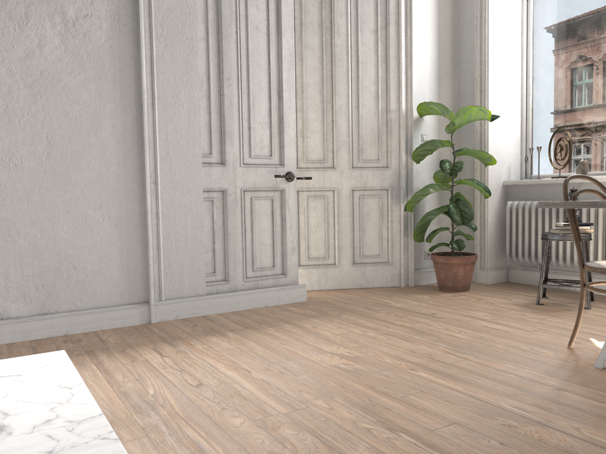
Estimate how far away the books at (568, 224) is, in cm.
387.3
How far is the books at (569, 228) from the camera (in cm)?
387.5
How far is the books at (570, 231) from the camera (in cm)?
388.5
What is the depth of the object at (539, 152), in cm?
464.6
